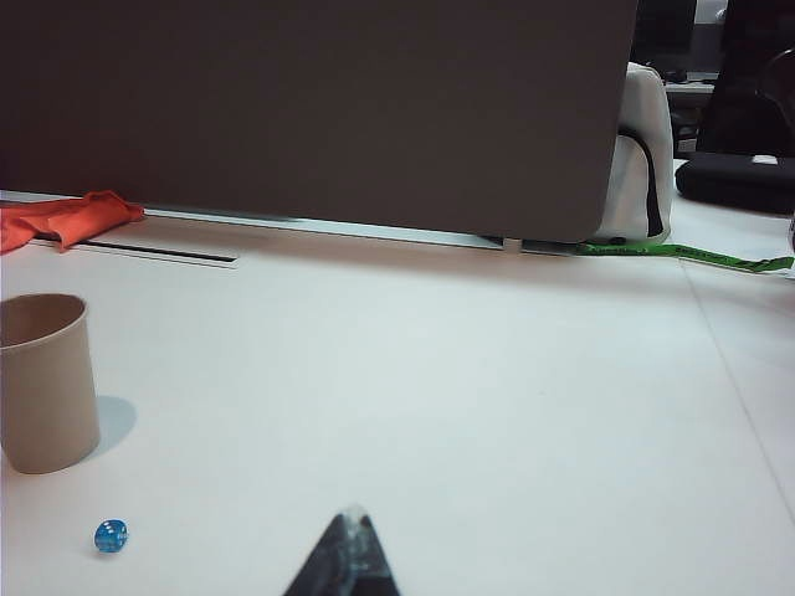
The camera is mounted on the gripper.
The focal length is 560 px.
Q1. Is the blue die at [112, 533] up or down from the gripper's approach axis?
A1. down

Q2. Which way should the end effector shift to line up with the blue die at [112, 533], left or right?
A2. left

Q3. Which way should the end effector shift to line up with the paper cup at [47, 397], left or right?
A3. left

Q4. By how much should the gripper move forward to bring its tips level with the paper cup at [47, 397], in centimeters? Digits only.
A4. 18.4

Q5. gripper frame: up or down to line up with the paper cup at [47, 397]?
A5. down

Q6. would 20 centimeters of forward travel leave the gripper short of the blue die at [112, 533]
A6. No

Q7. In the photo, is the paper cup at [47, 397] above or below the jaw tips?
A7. Above

